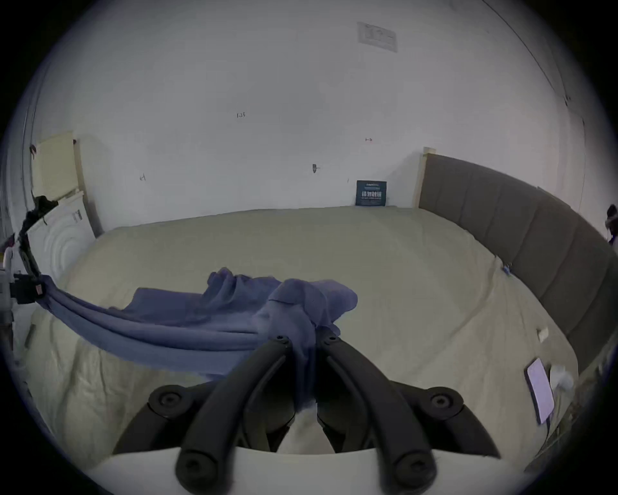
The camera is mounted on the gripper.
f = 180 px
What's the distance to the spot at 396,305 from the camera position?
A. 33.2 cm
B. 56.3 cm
A. 33.2 cm
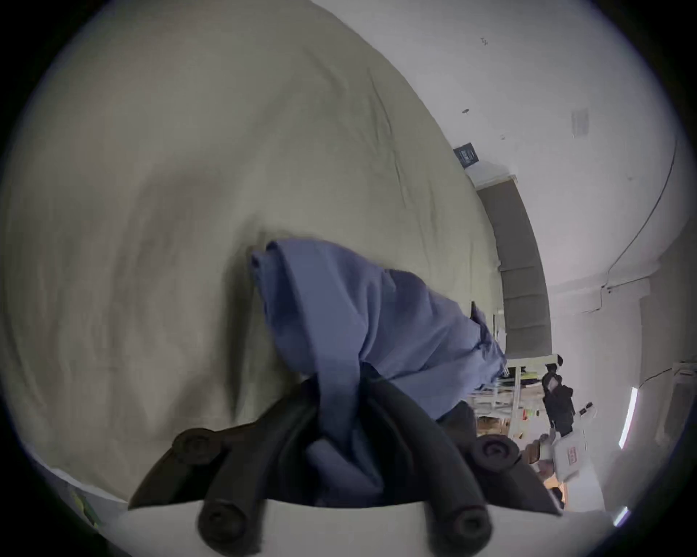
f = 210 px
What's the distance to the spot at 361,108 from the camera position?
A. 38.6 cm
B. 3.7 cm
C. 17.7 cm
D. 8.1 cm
C. 17.7 cm
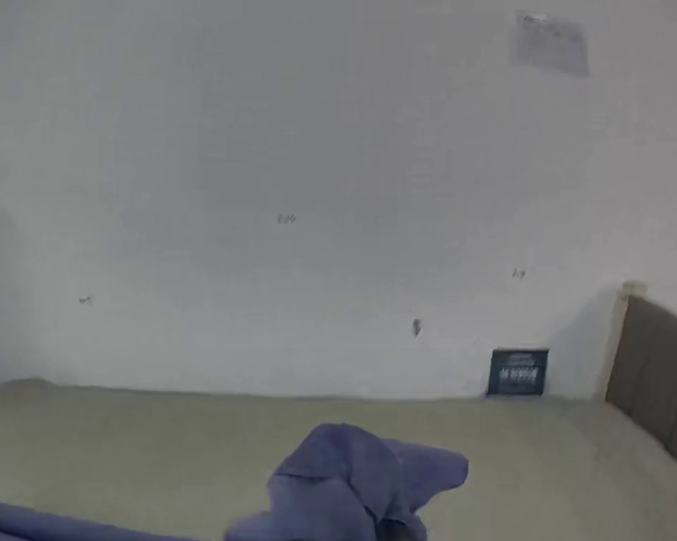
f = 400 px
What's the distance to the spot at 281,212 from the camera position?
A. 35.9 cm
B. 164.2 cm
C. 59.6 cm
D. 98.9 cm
D. 98.9 cm
